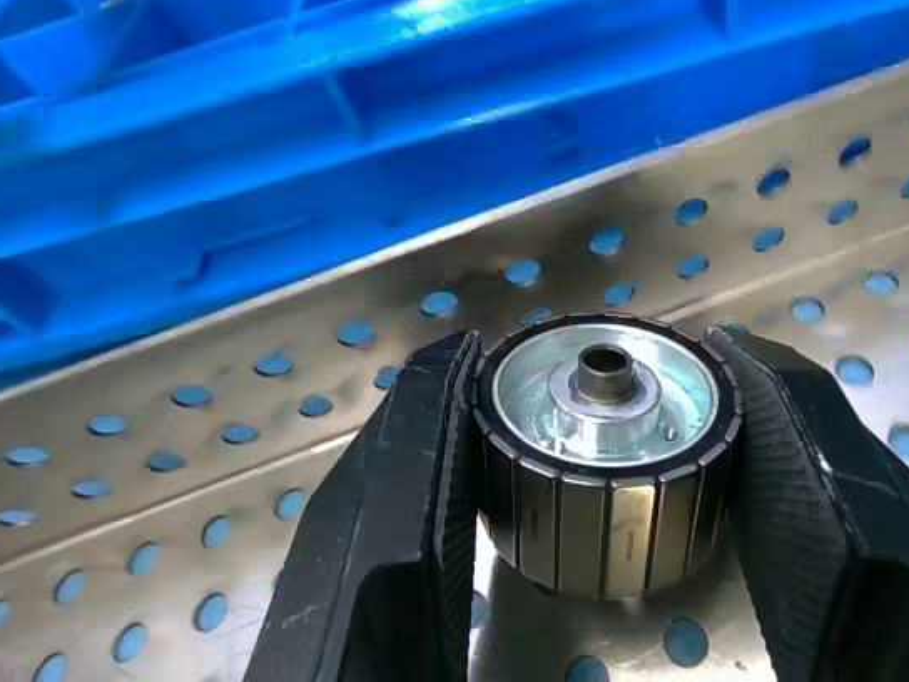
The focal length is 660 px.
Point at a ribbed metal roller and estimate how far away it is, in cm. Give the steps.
Pixel: (609, 415)
Edges: (609, 315), (609, 597)
Apparent size = 597 - 315 = 282 px
Physical size: about 3.7 cm
Depth = focal length * physical size / apparent size = 660 * 3.7 / 282 = 8.7 cm
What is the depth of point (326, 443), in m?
0.126
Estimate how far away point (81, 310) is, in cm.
13.9
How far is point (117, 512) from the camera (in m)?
0.124
